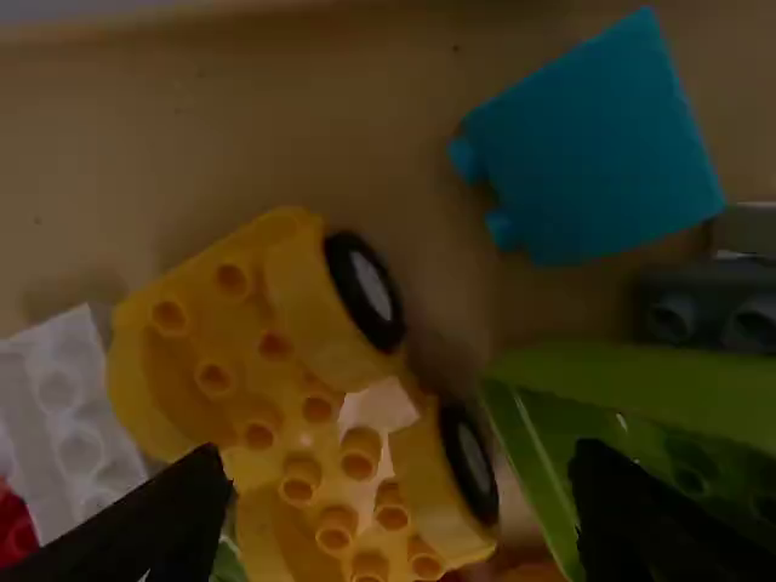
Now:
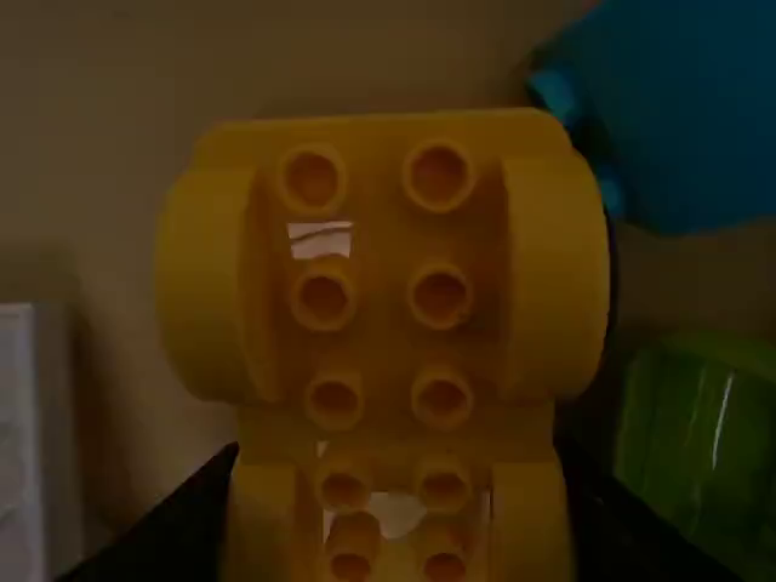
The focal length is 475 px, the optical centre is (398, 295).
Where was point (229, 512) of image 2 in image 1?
on the gripper
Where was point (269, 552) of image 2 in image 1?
on the gripper
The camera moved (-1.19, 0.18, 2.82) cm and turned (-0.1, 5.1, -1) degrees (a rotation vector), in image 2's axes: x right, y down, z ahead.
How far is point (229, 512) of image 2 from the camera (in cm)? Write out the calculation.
Same point in image 1: it moves with the camera, so can't triangulate
Depth ≈ 6.6 cm
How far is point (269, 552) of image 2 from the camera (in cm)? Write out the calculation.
Same point in image 1: it moves with the camera, so can't triangulate
Depth ≈ 6.7 cm
